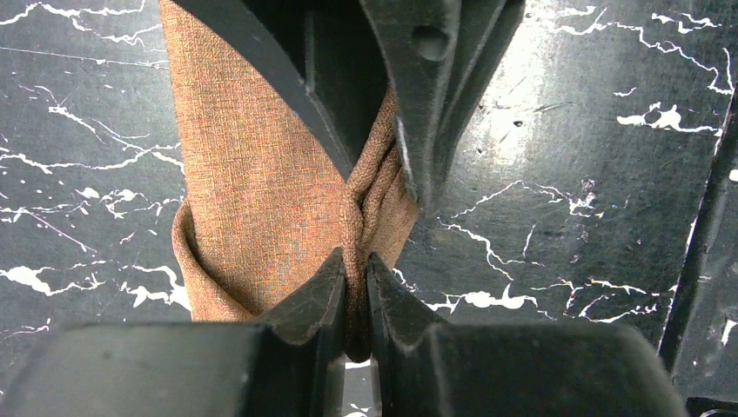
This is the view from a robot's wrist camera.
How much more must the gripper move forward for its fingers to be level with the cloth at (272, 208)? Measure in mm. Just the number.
32

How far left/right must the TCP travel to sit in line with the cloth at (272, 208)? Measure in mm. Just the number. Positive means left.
+39

